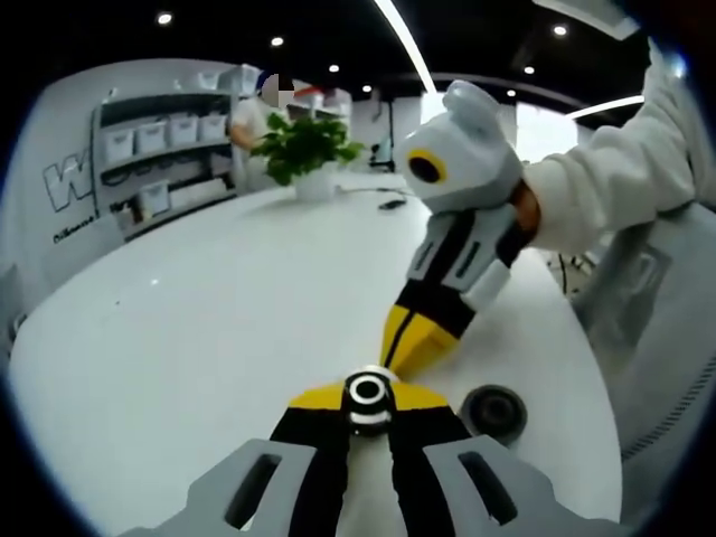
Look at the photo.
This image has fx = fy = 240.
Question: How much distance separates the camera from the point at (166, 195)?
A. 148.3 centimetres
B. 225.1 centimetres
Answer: A

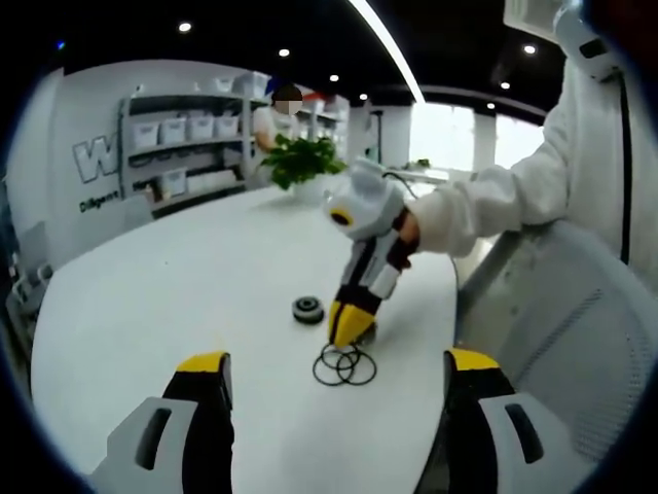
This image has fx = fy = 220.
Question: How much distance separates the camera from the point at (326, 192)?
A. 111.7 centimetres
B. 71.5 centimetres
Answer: A

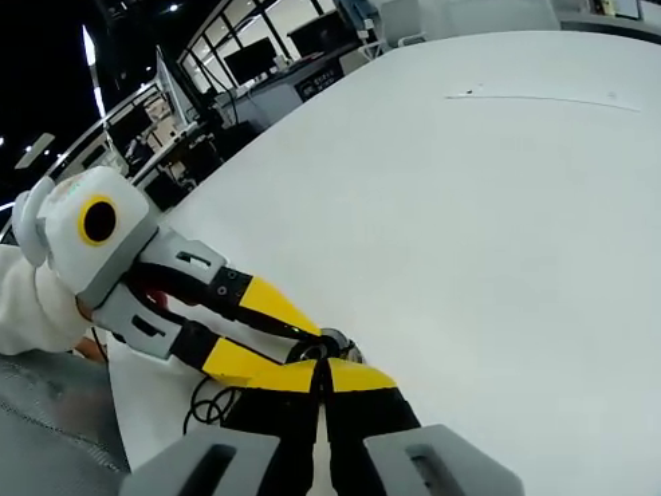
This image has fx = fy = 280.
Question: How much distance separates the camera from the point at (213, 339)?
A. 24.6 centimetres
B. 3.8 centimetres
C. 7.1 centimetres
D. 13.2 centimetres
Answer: D

